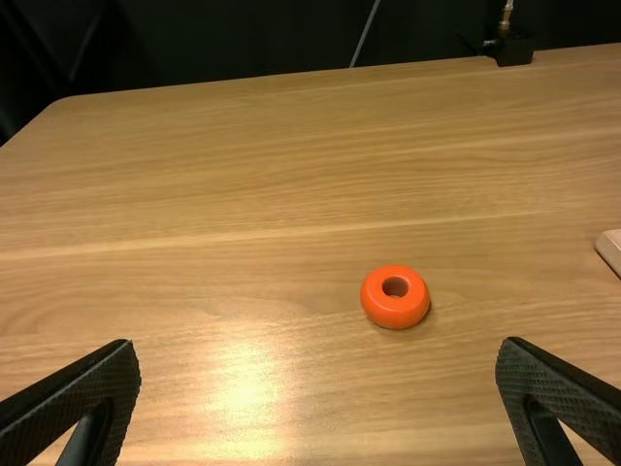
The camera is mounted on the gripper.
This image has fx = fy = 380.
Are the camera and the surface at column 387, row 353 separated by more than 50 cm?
no
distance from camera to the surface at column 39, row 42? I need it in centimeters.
It's roughly 57.2 cm from the lens.
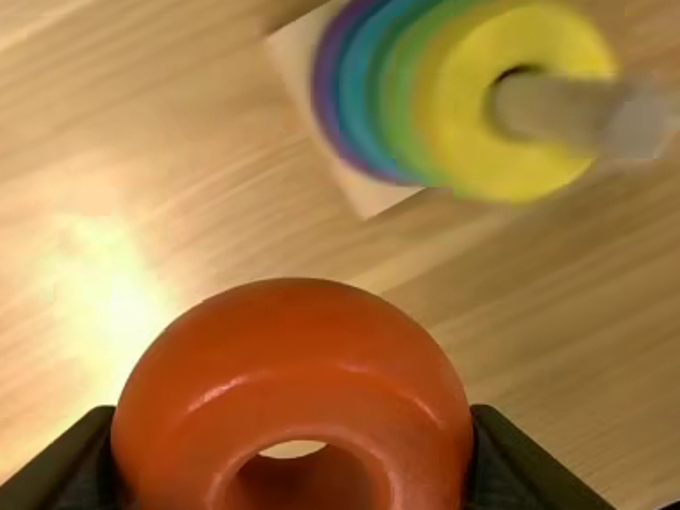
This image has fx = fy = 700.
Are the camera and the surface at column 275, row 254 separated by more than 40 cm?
no
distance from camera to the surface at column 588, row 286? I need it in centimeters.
It's roughly 33.5 cm from the lens.
